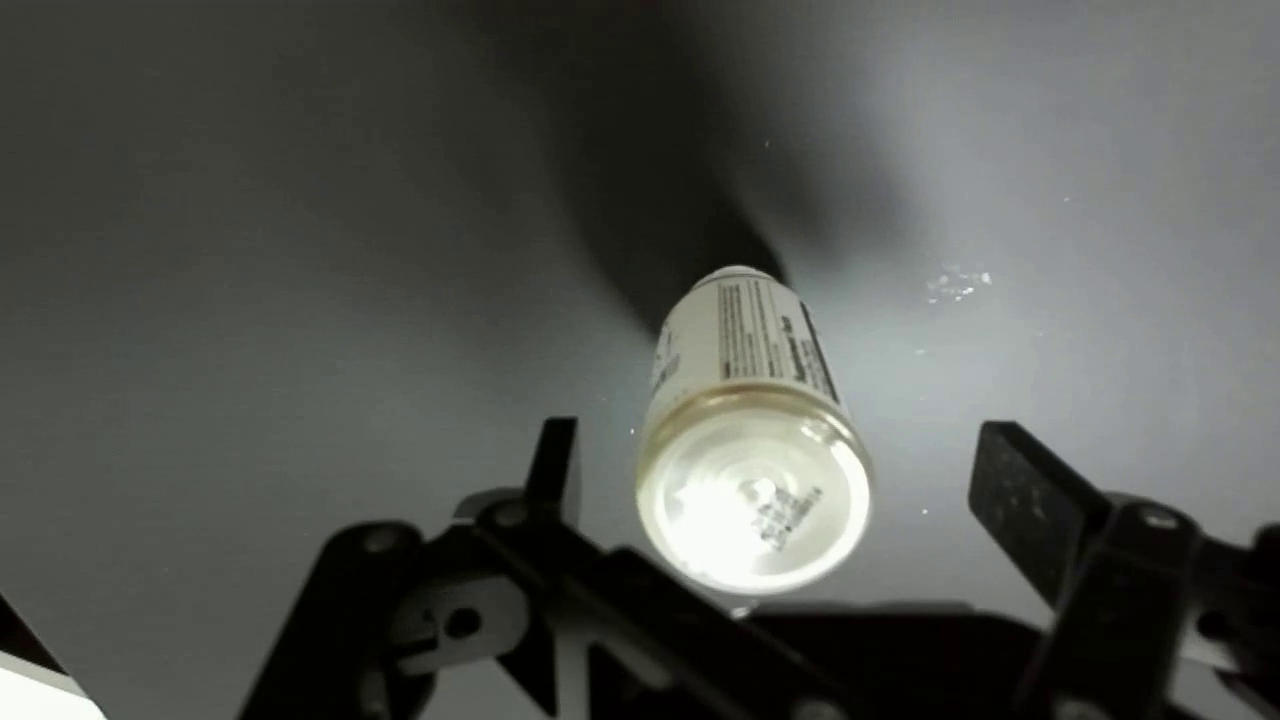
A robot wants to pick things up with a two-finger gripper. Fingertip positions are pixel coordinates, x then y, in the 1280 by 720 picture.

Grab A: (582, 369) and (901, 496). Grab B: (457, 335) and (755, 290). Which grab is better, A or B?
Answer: A

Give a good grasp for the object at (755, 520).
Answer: [[605, 440], [898, 415]]

